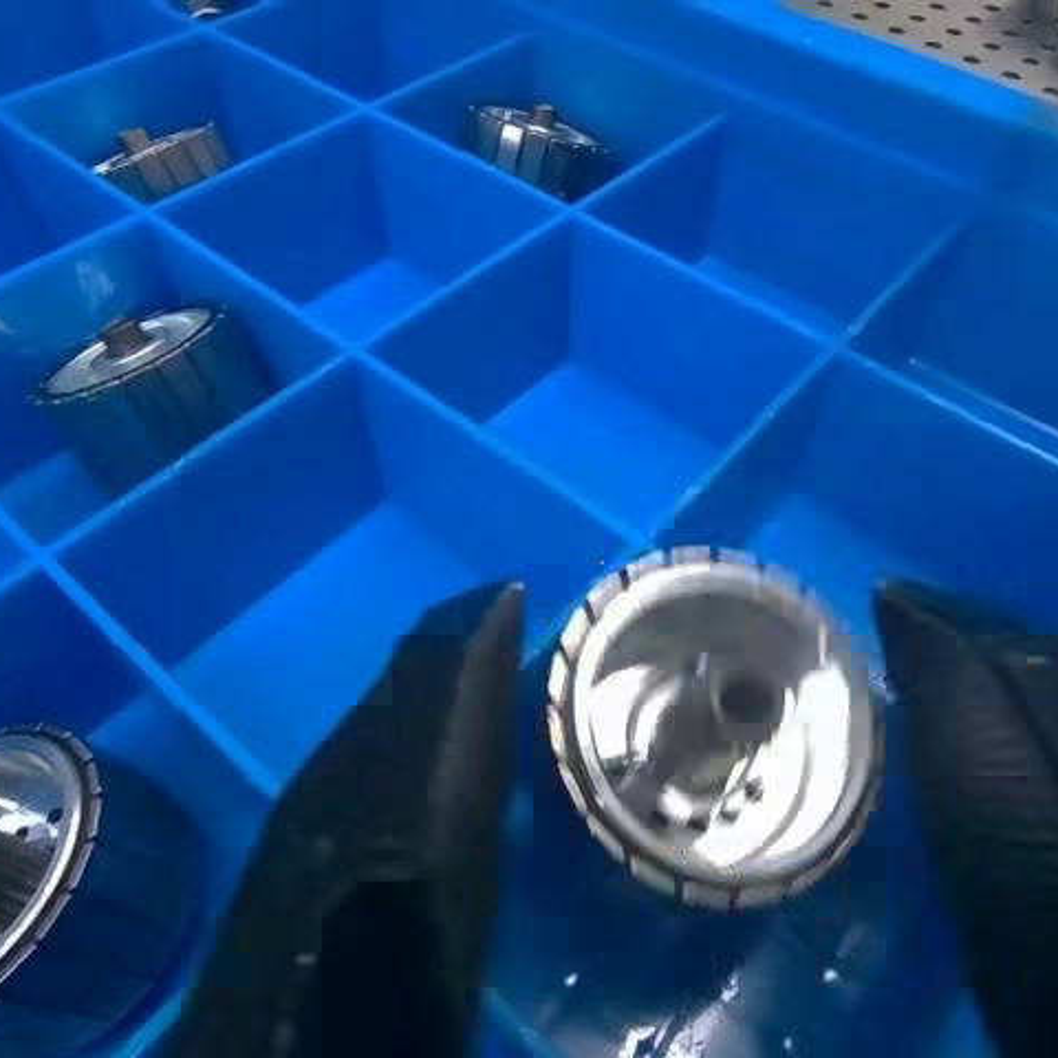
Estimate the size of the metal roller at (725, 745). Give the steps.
Actual size ≈ 4.1 cm
Edge pixels: (611, 574), (816, 880)
Size in the image = √((816 − 611)² + (880 − 574)²) = 368 px
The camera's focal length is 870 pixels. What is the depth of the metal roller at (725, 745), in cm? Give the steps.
Distance = focal length × actual size / size in the image = 870 × 4.1 / 368 = 9.7 cm
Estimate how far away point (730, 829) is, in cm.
9.3
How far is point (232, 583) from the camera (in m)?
0.143
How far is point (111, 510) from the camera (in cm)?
12.2
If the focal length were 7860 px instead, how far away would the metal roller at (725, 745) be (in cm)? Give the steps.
Distance = focal length × actual size / size in the image = 7860 × 4.1 / 368 = 87.6 cm
